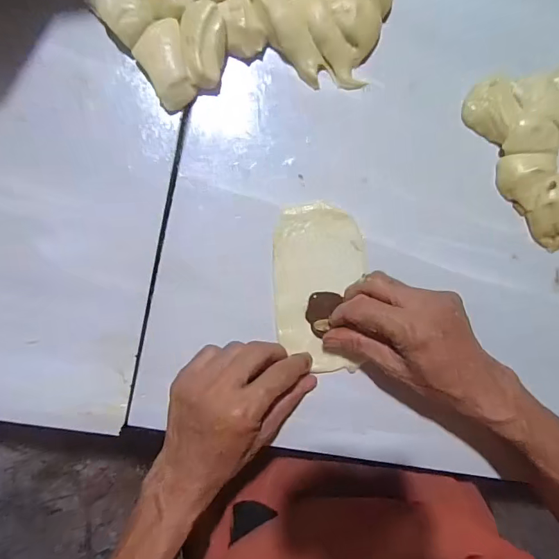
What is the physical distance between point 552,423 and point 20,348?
1.367ft

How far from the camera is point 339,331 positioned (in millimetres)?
332

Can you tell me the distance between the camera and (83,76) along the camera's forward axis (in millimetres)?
347

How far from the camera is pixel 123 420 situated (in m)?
0.35

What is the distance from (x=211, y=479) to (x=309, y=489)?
0.13m

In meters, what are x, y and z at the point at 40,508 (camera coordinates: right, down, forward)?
(-0.422, 0.411, 0.780)

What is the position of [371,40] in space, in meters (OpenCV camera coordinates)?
(0.077, -0.196, 0.350)

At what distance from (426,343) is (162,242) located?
223mm

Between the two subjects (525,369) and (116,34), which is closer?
(116,34)

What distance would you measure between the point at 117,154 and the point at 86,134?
0.03 metres

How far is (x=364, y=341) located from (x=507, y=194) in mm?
193

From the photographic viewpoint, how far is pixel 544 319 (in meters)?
0.38

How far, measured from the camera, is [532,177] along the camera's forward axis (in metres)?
0.35

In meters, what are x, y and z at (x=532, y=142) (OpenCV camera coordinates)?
(0.220, -0.118, 0.353)

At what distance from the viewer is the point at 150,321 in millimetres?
360

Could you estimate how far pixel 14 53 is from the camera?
0.36 meters

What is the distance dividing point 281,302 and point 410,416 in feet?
0.54

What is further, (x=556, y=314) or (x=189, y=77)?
(x=556, y=314)

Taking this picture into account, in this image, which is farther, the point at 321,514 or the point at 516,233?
the point at 516,233

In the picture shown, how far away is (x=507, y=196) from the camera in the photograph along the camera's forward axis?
0.37m

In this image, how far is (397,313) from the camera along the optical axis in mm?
294
